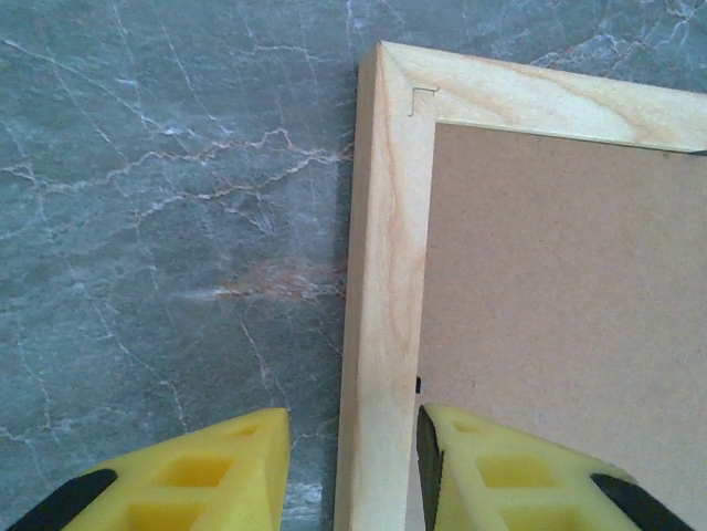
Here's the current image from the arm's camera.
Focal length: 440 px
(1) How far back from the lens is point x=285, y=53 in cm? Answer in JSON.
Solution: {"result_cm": 10.2}
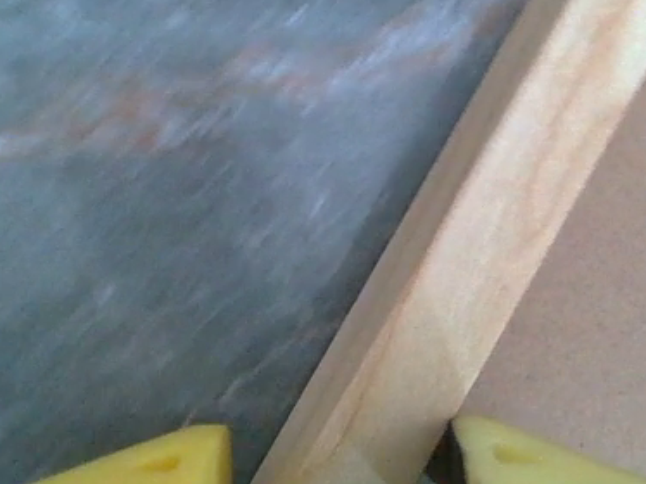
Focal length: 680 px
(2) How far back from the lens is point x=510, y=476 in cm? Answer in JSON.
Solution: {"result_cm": 7.4}
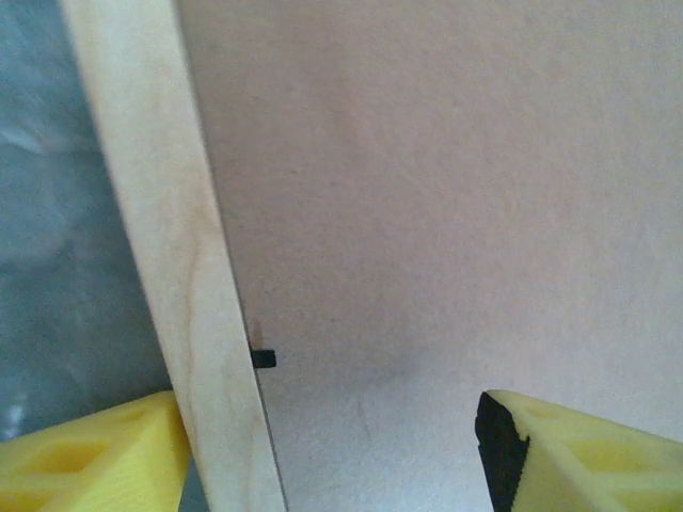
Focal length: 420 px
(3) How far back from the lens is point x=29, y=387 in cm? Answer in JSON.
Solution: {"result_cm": 8.2}
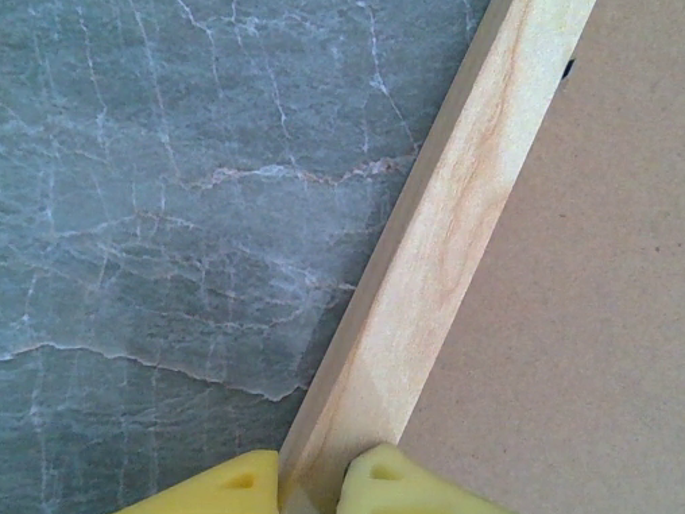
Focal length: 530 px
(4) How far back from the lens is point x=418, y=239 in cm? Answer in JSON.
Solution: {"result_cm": 9.4}
